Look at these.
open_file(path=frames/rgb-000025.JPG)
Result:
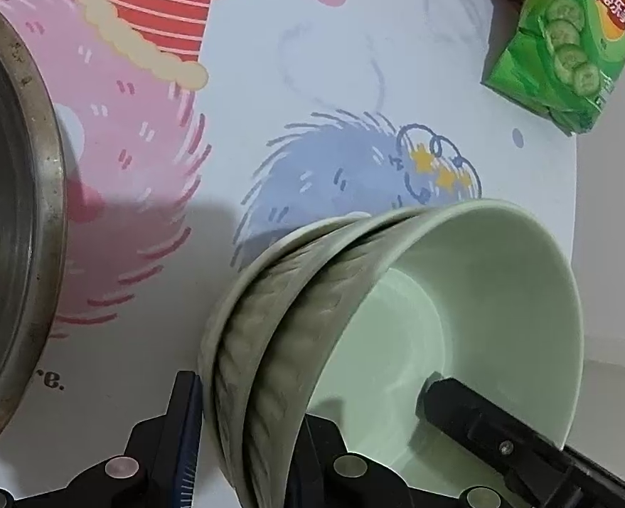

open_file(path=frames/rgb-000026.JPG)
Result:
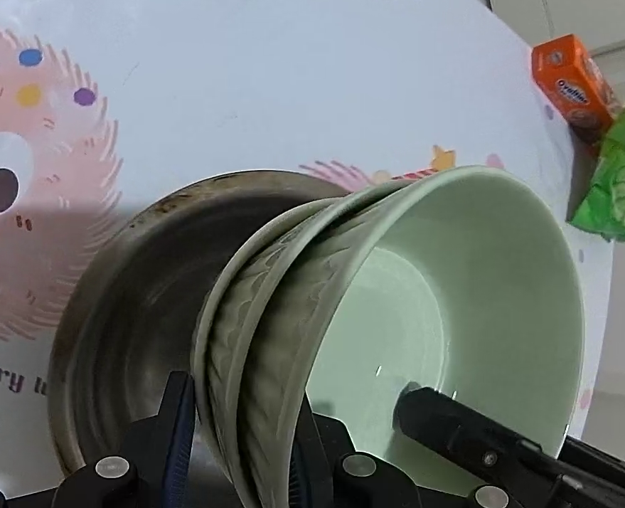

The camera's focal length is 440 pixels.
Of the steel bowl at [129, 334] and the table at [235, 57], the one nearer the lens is the steel bowl.
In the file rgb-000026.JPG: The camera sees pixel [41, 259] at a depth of 0.18 metres.
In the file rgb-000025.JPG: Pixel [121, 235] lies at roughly 0.16 metres from the camera.
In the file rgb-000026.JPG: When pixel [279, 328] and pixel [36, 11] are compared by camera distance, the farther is pixel [36, 11].
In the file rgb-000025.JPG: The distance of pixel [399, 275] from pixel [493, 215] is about 0.04 metres.
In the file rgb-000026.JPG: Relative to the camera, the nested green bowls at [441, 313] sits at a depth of 0.16 metres.
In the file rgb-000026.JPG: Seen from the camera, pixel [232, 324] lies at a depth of 0.11 metres.
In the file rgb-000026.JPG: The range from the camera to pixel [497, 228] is 0.13 metres.
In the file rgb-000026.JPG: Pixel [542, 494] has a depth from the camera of 0.10 metres.
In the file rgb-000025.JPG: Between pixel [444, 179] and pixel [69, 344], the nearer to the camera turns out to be pixel [69, 344].
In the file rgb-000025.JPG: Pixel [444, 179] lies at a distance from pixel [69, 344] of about 0.22 metres.
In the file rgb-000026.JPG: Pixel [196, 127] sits 0.22 metres from the camera.
